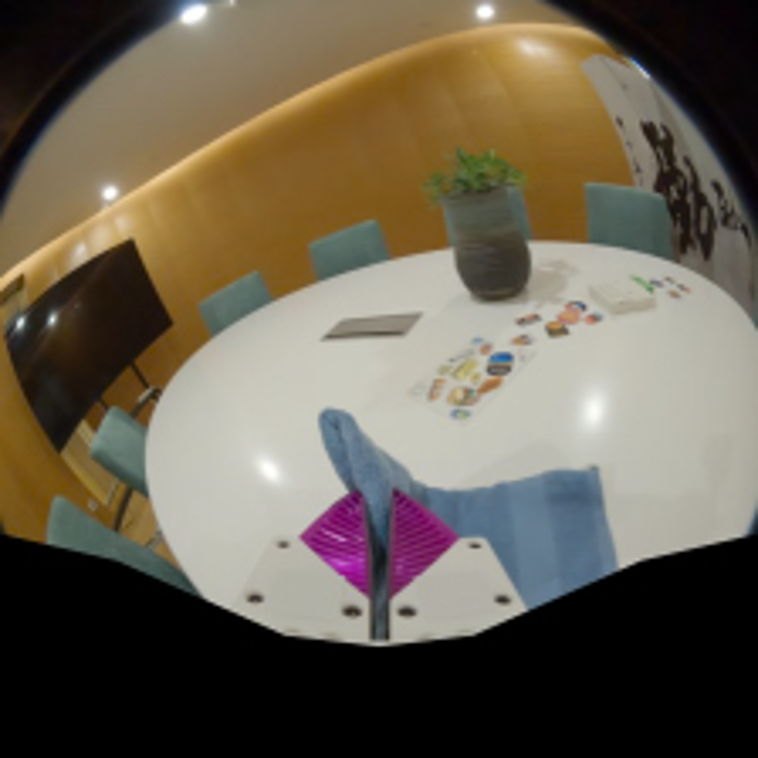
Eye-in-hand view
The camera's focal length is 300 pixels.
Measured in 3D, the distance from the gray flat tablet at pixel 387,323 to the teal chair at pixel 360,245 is 43.5 inches.
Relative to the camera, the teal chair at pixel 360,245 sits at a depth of 66.1 inches.
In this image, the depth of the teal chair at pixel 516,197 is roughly 47.6 inches.
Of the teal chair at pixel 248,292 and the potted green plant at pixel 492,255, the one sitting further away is the teal chair.
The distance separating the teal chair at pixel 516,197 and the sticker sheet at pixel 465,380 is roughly 51.4 inches.
